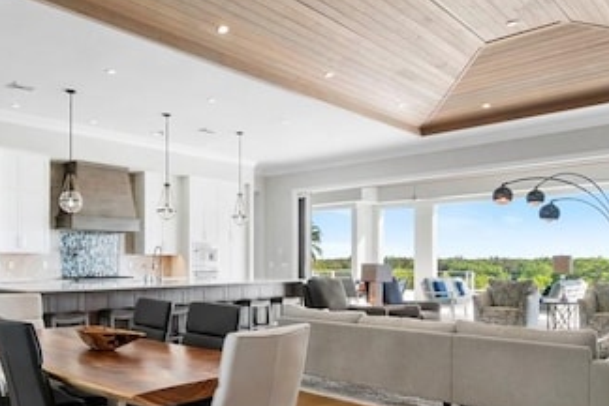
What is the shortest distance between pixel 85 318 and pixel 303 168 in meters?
6.17

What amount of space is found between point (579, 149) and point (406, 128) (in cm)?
235

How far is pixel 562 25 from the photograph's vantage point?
549 centimetres

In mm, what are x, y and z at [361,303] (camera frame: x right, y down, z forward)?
(825, 1507, 8274)

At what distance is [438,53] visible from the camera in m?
6.07

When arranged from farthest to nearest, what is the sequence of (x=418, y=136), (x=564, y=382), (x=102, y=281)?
(x=418, y=136) > (x=102, y=281) > (x=564, y=382)

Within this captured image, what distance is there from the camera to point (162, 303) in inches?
140

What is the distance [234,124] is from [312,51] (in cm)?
256

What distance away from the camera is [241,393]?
1.79 meters

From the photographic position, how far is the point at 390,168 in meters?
10.1

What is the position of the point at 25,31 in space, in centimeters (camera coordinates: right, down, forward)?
(-240, -145, 482)

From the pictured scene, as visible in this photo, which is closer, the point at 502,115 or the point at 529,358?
the point at 529,358

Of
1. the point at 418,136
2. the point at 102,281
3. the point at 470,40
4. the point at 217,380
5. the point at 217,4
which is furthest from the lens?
the point at 418,136

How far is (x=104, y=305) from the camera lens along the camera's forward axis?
591cm

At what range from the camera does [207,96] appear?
6808 mm

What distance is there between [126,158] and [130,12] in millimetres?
4415

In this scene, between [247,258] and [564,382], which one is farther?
[247,258]

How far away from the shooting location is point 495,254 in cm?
1412

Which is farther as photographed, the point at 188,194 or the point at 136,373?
the point at 188,194

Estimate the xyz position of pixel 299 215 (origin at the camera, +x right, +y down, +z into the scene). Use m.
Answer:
(-0.13, 0.29, 11.61)

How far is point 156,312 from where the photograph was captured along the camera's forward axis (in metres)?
3.59

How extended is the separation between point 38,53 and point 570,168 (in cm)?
821

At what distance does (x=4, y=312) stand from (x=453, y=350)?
330 centimetres
